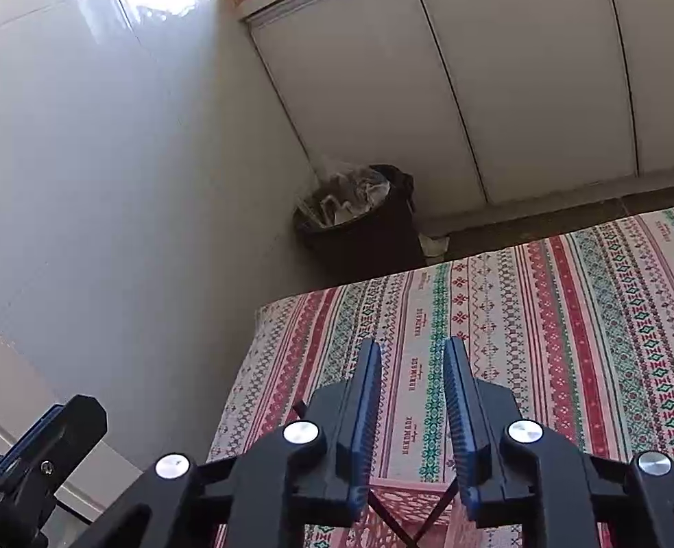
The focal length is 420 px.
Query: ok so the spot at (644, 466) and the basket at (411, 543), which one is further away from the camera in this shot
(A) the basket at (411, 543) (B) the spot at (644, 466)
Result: (A) the basket at (411, 543)
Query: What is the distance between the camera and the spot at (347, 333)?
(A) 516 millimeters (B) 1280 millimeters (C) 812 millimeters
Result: (A) 516 millimeters
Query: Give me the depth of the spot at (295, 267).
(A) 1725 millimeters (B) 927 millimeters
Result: (B) 927 millimeters
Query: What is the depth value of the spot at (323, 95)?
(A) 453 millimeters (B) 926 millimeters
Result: (B) 926 millimeters
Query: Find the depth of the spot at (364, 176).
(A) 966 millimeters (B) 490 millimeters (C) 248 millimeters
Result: (A) 966 millimeters
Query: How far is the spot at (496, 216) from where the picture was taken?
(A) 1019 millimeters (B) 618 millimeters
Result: (A) 1019 millimeters
